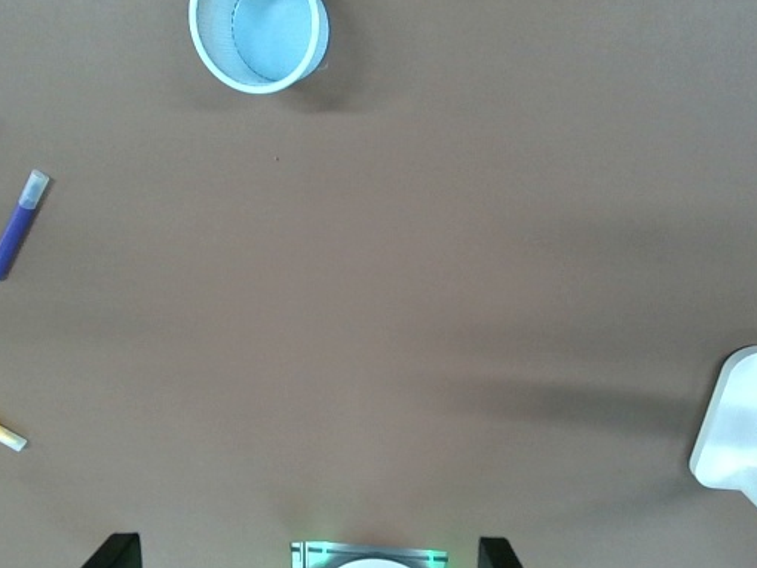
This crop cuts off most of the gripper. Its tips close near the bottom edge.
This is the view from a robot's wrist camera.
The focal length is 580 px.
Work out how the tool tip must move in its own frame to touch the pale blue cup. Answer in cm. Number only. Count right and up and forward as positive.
-6.5, 27.6, 34.6
